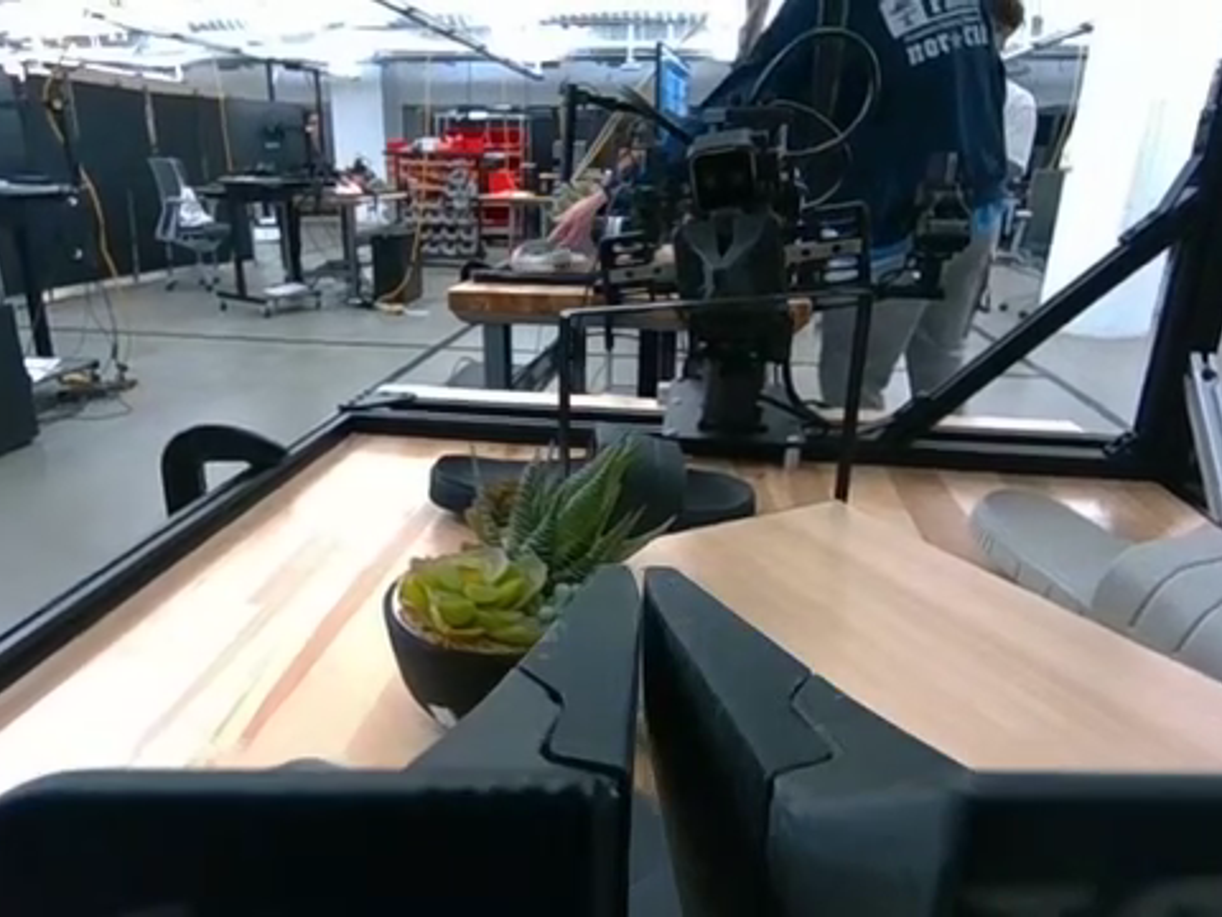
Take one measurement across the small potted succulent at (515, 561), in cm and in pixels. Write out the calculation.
Real size ≈ 15.0 cm
Opposite edges: (400, 671), (633, 451)
Apparent size = √((633 − 400)² + (671 − 451)²) = 320 px
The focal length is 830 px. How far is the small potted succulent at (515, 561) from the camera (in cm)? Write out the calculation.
Distance = focal length × real size / apparent size = 830 × 15.0 / 320 = 38.9 cm
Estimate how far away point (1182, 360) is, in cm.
65.8
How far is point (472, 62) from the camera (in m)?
4.813
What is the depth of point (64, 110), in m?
4.245
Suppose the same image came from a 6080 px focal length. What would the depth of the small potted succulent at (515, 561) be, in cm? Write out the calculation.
Distance = focal length × real size / apparent size = 6080 × 15.0 / 320 = 285.0 cm
